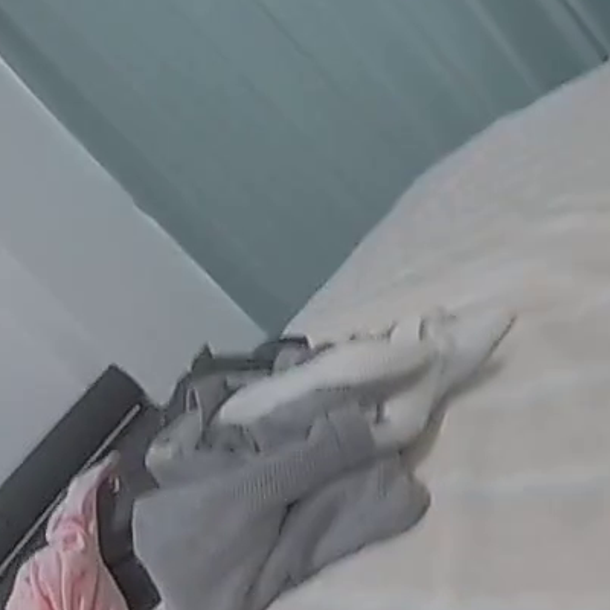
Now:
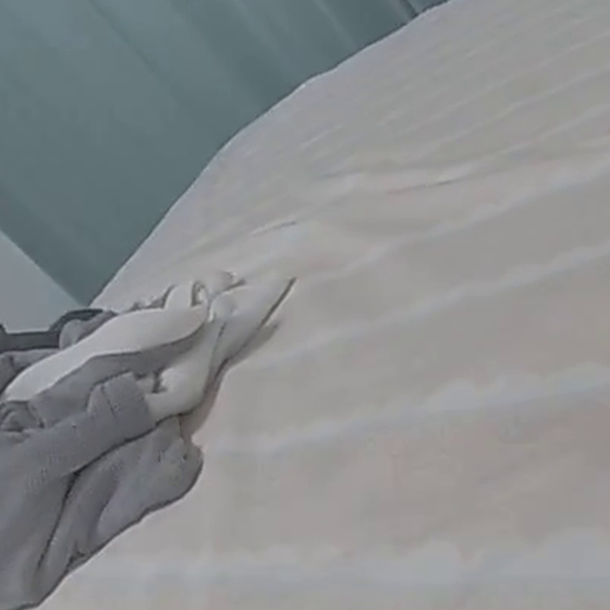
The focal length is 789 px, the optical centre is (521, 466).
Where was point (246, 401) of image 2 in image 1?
[475, 439]
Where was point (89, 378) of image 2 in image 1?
[312, 407]
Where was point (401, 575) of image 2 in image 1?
out of view
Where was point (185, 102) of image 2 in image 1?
[375, 138]
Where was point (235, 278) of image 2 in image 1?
[450, 312]
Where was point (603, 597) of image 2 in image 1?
out of view
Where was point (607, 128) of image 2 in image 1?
out of view
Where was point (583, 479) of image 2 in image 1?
out of view
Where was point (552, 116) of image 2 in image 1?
out of view
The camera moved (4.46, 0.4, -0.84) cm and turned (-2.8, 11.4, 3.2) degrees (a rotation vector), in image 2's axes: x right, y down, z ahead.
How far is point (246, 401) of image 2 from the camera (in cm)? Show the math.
In image 1: (475, 439)
Lens distortion: too large to triangulate
Estimated depth ≈ 44.9 cm
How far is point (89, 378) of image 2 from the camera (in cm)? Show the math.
In image 1: (312, 407)
Lens distortion: too large to triangulate
Estimated depth ≈ 47.1 cm
